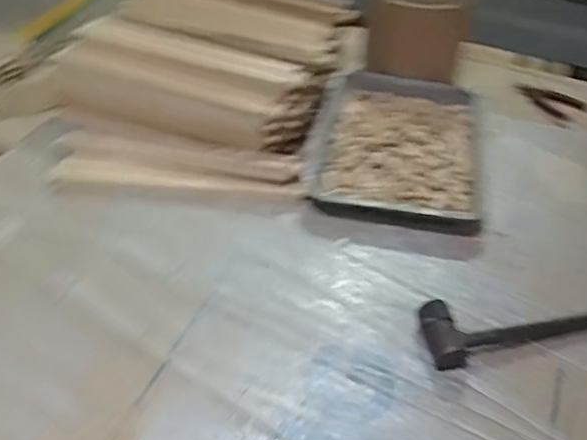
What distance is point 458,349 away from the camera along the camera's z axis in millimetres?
816

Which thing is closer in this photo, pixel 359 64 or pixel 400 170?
pixel 400 170

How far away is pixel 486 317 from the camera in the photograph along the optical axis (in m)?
0.883

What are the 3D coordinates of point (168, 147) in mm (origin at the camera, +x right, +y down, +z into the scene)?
(-205, -120, 1067)

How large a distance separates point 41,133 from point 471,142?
2.499ft

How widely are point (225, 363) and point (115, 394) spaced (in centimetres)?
13.7

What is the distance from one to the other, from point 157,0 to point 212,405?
2.521 ft

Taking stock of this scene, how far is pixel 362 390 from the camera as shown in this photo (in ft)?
2.622

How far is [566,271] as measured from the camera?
0.943 metres

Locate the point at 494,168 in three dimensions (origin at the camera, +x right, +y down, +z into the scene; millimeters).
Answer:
(356, -91, 1088)

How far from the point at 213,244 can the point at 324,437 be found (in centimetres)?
32.3

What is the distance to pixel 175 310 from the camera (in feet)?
2.870

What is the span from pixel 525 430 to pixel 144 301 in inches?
20.73

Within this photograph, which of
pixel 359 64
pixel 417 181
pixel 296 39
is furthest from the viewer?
pixel 359 64

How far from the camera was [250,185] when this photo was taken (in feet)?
3.379

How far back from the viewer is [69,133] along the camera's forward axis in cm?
110.2

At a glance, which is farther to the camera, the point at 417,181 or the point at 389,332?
the point at 417,181

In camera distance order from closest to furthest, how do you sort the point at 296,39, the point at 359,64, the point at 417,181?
the point at 417,181 < the point at 296,39 < the point at 359,64

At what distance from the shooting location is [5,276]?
0.898m

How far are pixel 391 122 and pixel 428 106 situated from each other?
0.119 m

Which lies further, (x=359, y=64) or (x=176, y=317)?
(x=359, y=64)

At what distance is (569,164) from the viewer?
113.8 cm

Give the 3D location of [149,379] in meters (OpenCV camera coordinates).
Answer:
(-0.180, 0.201, 0.813)
